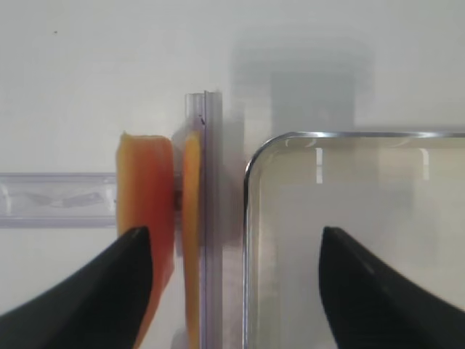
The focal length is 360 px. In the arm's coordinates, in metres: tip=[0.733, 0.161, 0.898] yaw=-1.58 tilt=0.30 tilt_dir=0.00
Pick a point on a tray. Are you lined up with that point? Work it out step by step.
Tray: at (251, 219)
Where the gripper would land: (234, 190)
Error right in the image: about 0.010 m
Error up in the image: about -0.018 m
Image right, in the arm's axes = (cos(yaw), sin(yaw)) = (cos(-1.58), sin(-1.58)) = (-0.009, -1.000)
Image up, in the arm's axes = (-sin(yaw), cos(yaw)) = (1.000, -0.009)
Move = error right * image right + error up * image up = 0.010 * (-0.009, -1.000) + (-0.018) * (1.000, -0.009) = (-0.018, -0.010) m
Goal = tip + move = (0.733, 0.161) + (-0.018, -0.010) = (0.715, 0.151) m
Distance to move = sqrt((-0.018)^2 + (-0.010)^2) = 0.021 m
Lined up (within 0.02 m)? 0.021 >= 0.02, so no
